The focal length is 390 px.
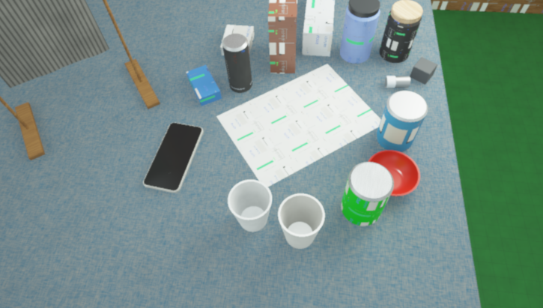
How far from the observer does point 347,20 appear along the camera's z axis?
0.851 m

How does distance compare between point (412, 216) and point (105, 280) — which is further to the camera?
point (412, 216)

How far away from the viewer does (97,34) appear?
0.760 metres

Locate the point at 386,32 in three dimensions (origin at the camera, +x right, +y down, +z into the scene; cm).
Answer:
(25.8, -27.3, 88.3)

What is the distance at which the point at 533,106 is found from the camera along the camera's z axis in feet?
6.139

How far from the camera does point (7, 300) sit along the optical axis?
664mm

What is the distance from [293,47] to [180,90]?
0.914ft

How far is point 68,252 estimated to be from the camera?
0.706m

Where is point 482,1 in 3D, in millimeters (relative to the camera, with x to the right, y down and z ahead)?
(1179, -848, 2192)

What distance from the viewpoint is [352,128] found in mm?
833

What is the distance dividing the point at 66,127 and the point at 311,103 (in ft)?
1.787

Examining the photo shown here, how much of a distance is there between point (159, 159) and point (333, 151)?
14.08 inches

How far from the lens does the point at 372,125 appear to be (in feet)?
2.741

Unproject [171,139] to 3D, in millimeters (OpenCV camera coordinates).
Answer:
(-211, -30, 823)

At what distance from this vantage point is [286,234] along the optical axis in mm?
642

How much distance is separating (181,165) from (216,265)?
219 millimetres

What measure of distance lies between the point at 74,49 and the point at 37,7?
10.5 centimetres

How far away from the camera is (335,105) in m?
0.868

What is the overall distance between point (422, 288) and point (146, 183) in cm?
53.5
